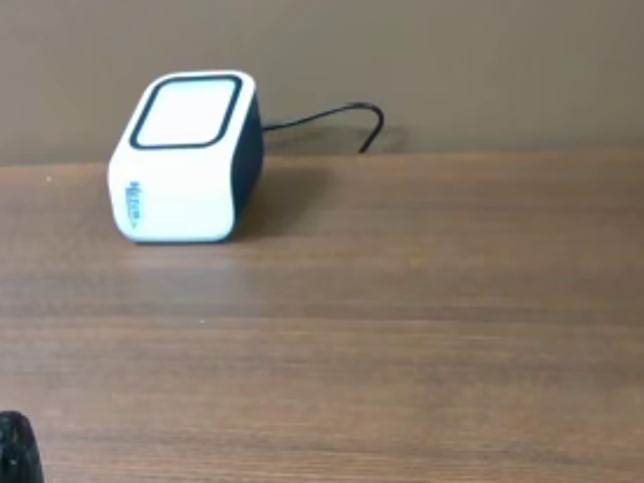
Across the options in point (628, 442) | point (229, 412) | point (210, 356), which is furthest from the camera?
point (210, 356)

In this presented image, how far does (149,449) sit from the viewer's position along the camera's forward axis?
0.37 metres

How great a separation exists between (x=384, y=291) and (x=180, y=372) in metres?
0.12

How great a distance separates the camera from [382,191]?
57.0cm

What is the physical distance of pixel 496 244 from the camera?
48.2 centimetres

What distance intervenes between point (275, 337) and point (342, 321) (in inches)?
1.52

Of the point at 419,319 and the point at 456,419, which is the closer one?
the point at 456,419

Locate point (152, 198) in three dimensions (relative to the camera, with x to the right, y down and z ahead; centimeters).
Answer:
(-11.3, -3.0, 52.6)

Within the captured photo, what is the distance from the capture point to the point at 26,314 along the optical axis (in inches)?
19.28

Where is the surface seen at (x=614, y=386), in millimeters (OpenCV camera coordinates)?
(142, 70, 359)

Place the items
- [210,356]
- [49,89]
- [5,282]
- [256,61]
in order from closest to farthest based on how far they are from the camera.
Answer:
[210,356] < [5,282] < [256,61] < [49,89]

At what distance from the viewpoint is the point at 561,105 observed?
1.924ft

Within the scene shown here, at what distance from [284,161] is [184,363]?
259 millimetres

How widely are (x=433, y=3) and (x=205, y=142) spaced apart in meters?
0.21

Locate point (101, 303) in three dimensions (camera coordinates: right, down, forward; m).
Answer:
(-0.135, 0.037, 0.491)

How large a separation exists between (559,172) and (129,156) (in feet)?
1.03

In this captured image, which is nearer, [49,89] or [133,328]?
[133,328]

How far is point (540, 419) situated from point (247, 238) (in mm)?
256

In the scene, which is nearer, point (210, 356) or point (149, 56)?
point (210, 356)

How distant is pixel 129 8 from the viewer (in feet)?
2.05

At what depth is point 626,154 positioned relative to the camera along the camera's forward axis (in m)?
0.57

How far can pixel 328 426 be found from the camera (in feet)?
1.20

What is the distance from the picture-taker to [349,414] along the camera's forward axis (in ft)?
1.22
